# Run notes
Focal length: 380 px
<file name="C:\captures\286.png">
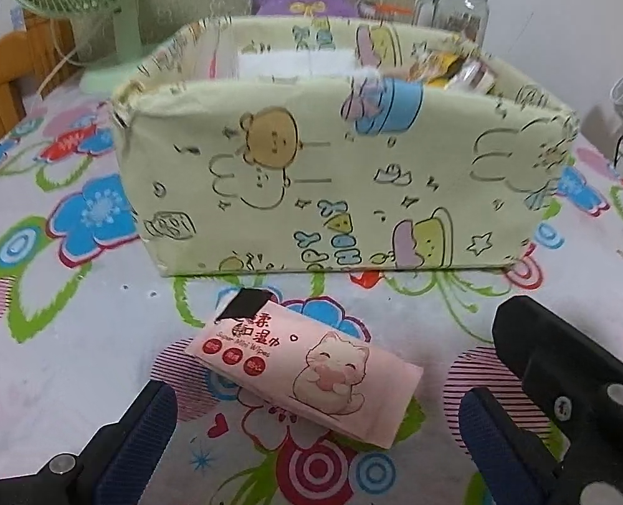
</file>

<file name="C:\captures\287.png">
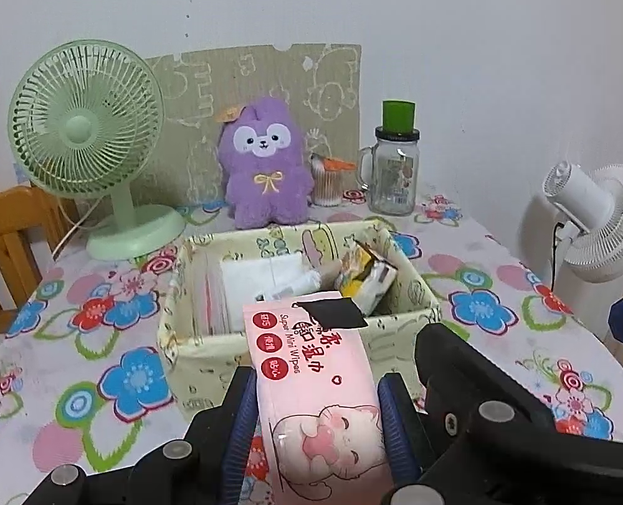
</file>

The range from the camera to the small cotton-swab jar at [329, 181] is 649 mm.
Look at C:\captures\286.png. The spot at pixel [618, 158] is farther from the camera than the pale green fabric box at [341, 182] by 409 mm.
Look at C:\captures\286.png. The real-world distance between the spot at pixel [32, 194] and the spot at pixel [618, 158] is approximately 890 mm.
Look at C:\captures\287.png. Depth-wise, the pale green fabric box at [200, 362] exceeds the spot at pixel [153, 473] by 168 mm.
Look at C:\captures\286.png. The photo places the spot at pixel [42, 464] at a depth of 113 mm.
